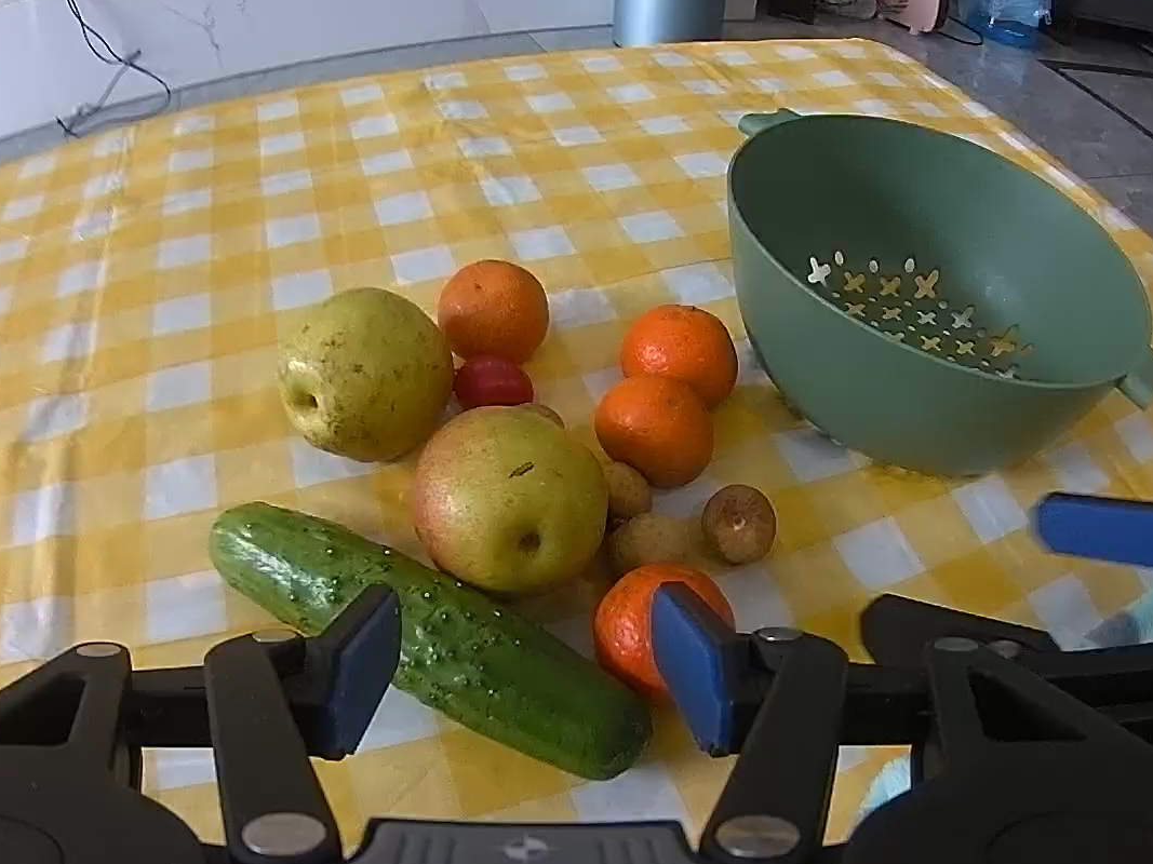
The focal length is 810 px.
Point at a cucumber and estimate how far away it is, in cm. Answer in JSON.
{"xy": [474, 660], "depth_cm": 21.9}
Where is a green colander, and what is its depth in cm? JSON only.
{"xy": [937, 309], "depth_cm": 38.8}
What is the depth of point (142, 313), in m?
0.381
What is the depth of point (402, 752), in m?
0.233
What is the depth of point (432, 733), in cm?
23.8
